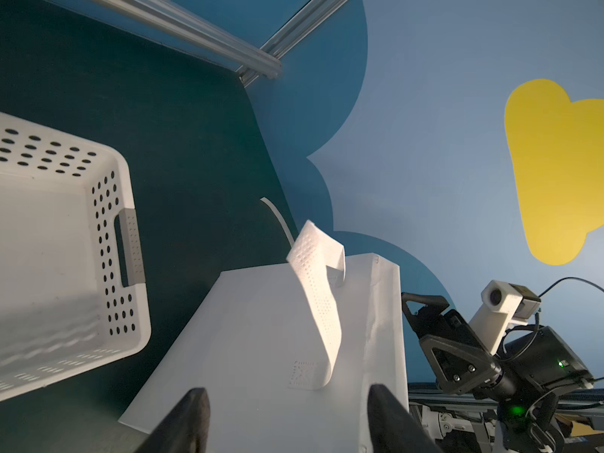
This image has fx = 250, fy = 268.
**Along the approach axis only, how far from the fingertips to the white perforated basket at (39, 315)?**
14 centimeters

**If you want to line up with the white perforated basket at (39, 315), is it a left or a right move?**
left

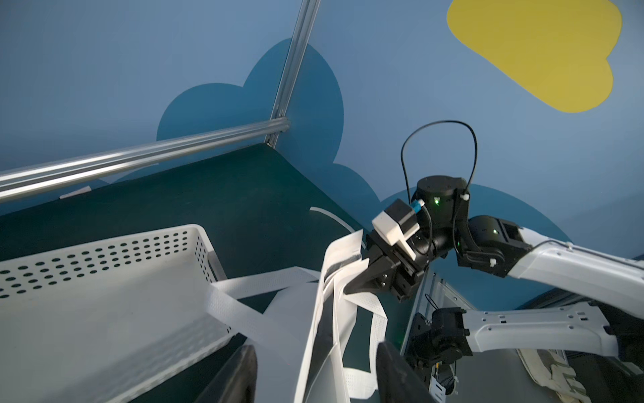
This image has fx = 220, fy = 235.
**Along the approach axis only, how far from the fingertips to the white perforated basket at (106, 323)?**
17 centimeters

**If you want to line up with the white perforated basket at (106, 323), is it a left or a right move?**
left

